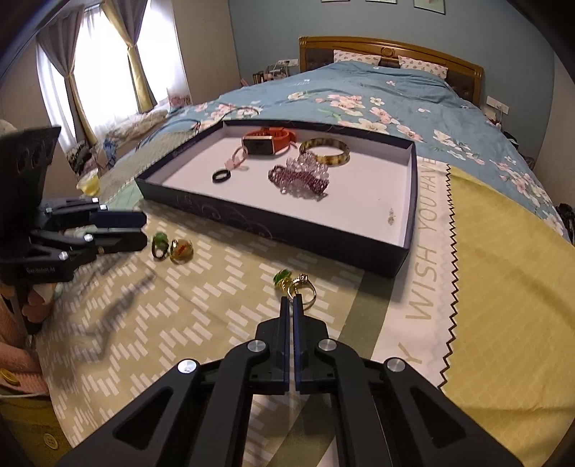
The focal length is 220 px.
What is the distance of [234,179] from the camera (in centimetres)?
23.5

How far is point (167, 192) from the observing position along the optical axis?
19.7cm

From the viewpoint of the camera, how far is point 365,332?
0.120 meters

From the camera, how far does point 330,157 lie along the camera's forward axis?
0.757ft

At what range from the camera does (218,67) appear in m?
1.881

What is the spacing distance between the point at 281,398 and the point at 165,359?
0.261 ft

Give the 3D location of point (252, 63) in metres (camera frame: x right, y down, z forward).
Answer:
(-0.449, -2.313, 1.994)

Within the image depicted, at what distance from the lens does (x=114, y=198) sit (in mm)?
259

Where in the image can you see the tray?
(403, 248)

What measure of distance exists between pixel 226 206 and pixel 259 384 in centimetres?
13.4

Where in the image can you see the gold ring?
(305, 283)

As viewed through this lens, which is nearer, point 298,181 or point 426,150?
point 298,181

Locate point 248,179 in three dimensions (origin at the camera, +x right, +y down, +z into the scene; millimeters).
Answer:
(-44, -77, 233)

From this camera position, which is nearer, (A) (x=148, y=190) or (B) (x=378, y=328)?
(B) (x=378, y=328)

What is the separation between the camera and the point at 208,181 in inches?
9.53

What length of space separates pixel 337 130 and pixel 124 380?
34.3cm

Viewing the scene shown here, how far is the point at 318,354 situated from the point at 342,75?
5.834 feet

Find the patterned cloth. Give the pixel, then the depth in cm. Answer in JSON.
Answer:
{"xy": [201, 309], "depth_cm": 13.9}

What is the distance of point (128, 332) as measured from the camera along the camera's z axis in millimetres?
127

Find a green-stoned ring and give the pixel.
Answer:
(281,277)

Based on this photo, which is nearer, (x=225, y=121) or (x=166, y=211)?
(x=166, y=211)
